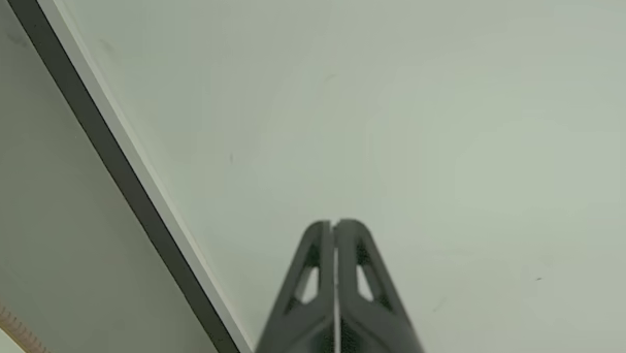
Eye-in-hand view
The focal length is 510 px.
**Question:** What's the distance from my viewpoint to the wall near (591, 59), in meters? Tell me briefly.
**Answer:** 0.619 m or so.

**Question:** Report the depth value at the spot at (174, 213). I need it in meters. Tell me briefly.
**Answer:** Roughly 0.817 m.

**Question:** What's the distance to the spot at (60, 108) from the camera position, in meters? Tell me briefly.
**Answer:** Estimated at 0.733 m.

